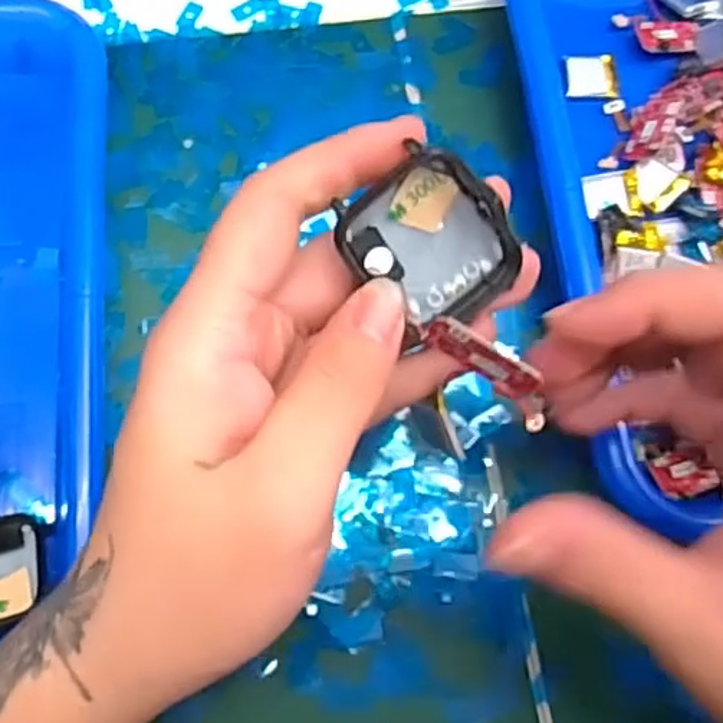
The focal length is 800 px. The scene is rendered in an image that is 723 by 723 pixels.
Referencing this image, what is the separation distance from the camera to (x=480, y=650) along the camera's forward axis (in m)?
0.292

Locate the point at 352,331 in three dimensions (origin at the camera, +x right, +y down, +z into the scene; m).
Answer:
(-0.003, -0.008, 0.194)

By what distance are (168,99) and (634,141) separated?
0.188m

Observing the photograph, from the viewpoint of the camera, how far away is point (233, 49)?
1.086ft

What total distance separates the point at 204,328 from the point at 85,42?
0.176 metres

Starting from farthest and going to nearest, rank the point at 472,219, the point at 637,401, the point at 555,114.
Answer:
1. the point at 555,114
2. the point at 637,401
3. the point at 472,219

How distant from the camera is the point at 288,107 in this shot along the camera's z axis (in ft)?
1.075

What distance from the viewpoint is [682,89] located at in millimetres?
333

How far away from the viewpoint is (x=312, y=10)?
33.8cm

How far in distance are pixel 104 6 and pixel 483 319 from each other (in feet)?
0.748

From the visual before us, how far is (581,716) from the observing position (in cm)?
28.9

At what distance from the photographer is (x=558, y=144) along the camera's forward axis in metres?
0.303

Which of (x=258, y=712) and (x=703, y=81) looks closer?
(x=258, y=712)

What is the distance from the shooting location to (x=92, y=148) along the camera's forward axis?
0.939 ft

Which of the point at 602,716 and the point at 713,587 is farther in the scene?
the point at 602,716

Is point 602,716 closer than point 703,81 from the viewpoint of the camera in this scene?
Yes

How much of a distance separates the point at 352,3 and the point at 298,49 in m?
0.033

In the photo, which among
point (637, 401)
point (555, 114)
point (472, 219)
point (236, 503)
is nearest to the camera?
point (236, 503)

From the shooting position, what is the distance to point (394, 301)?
198 millimetres

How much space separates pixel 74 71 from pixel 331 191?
15.8 cm

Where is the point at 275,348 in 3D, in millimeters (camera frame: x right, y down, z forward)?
(-22, -4, 195)

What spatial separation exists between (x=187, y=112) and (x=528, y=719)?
26.1 centimetres

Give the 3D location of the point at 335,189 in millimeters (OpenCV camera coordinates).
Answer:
(-7, -43, 194)
